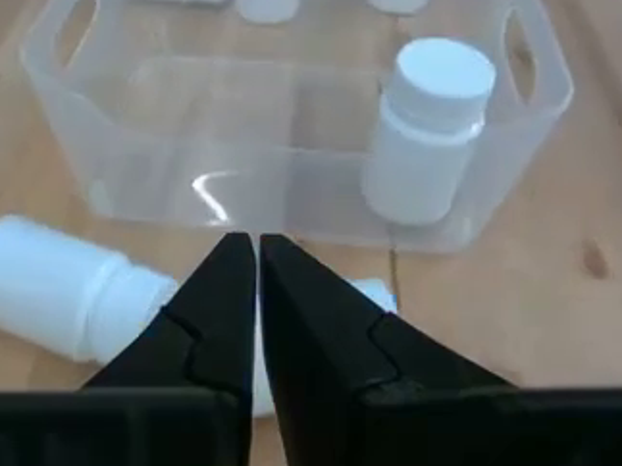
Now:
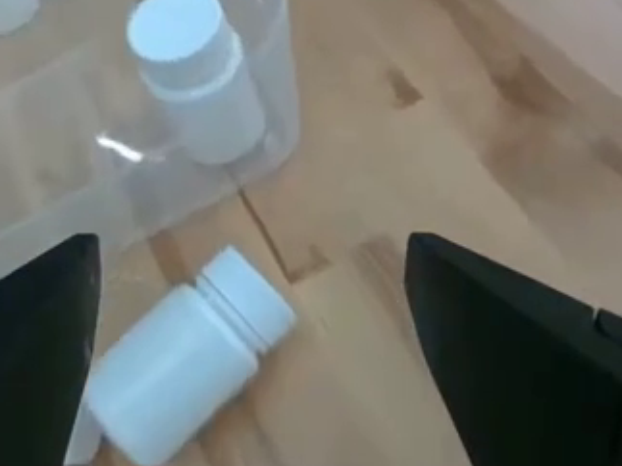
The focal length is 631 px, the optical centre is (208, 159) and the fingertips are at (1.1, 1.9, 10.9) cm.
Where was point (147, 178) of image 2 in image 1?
[315, 172]
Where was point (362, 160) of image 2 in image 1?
[522, 298]
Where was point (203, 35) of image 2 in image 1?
[469, 89]
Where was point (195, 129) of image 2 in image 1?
[387, 167]
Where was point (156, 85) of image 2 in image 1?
[388, 107]
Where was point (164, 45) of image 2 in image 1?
[427, 76]
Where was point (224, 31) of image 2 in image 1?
[485, 99]
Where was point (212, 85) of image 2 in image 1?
[436, 138]
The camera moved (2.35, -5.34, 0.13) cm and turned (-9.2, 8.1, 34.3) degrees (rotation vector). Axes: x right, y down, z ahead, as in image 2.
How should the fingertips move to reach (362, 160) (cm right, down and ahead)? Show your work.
In image 1: (522, 298)
Lens distortion: small
Without the rotation = (522, 298) rotated by (9.2, -8.1, -34.3) degrees = (415, 32)
Disparity in y = 32 - 160 = -128 px
Pixels from centre = 32 - 159 = -127 px
Depth = (focal length * move down - pixels from centre * move ahead) / disparity = (631 * (-5.34) - (-127) * 0.13) / (-128) = (-3369.54 - (-16.51)) / (-128) = -3353.03 / (-128) = 26.2 cm
Right of the camera = (x - centre x) * depth / focal length = (362 - 208) * 26.2 / 631 = 6.4 cm
Down from the camera = (y - centre y) * depth / focal length = (160 - 159) * 26.2 / 631 = 0.0 cm
From the fingertips = (right, down, depth) - fingertips = (6.4, 0.0, 26.2) - (1.1, 1.9, 10.9) = (5.3, -1.9, 15.3) cm
Between the fingers? no
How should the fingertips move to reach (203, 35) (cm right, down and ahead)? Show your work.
In image 1: (469, 89)
Lens distortion: small
Without the rotation = (469, 89) rotated by (9.2, -8.1, -34.3) degrees = (271, -118)
Disparity in y = -118 - 35 = -153 px
Pixels from centre = -118 - 159 = -277 px
Depth = (focal length * move down - pixels from centre * move ahead) / disparity = (631 * (-5.34) - (-277) * 0.13) / (-153) = (-3369.54 - (-36.01)) / (-153) = -3333.53 / (-153) = 21.8 cm
Right of the camera = (x - centre x) * depth / focal length = (203 - 208) * 21.8 / 631 = -0.2 cm
Down from the camera = (y - centre y) * depth / focal length = (35 - 159) * 21.8 / 631 = -4.3 cm
From the fingertips = (right, down, depth) - fingertips = (-0.2, -4.3, 21.8) - (1.1, 1.9, 10.9) = (-1.3, -6.2, 10.9) cm
Between the fingers? no
